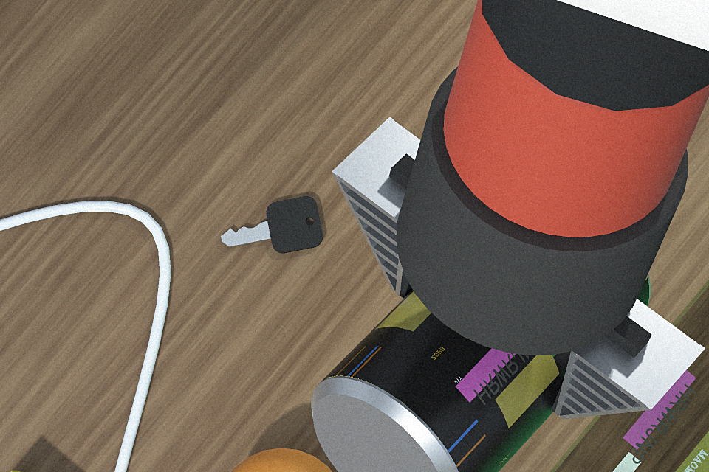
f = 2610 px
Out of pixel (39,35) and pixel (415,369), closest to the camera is pixel (415,369).
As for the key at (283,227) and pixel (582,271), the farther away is the key at (283,227).
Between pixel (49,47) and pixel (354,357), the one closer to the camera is pixel (354,357).
